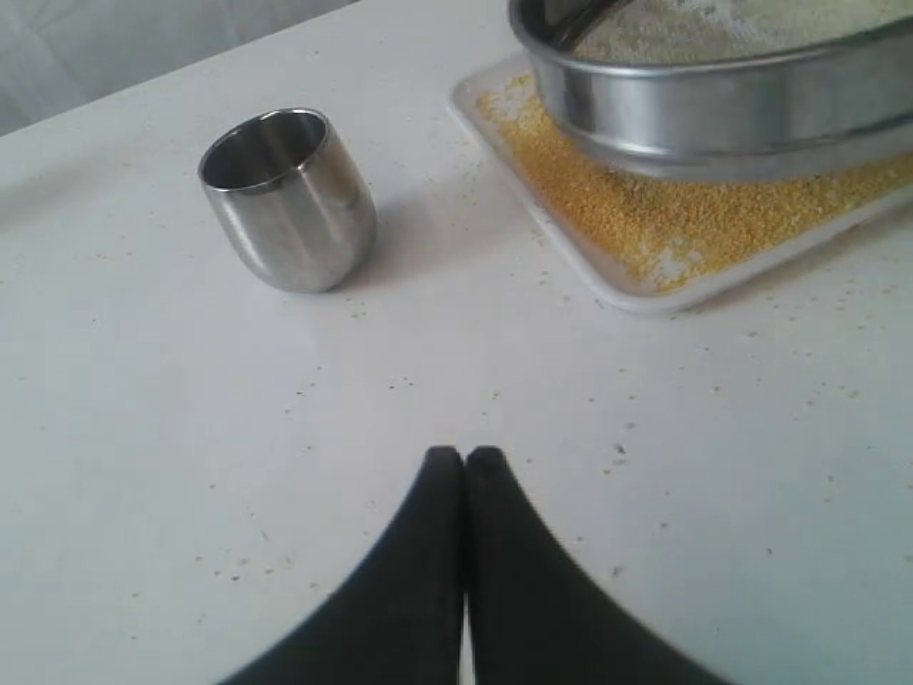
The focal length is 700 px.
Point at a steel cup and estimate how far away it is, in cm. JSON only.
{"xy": [288, 197], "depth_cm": 32.0}
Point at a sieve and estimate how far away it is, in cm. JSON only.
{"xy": [721, 100], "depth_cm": 23.9}
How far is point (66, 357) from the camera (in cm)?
39.1
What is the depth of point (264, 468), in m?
0.301
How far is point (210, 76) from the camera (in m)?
0.621
